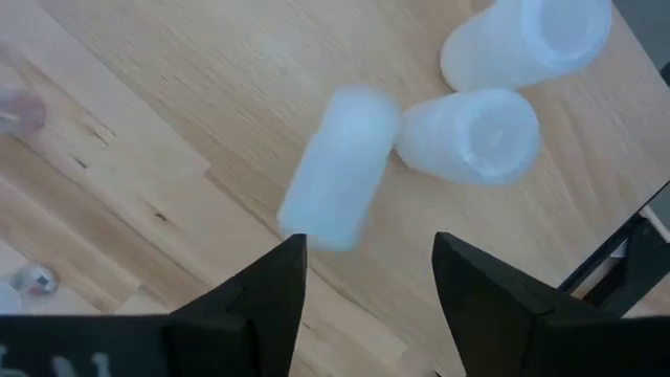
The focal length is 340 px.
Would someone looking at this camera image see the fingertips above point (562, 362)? yes
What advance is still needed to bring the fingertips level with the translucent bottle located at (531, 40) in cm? 2.1
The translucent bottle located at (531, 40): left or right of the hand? right
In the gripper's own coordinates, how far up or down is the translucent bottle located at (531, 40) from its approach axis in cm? up by 6.3
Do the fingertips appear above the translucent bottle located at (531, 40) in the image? no
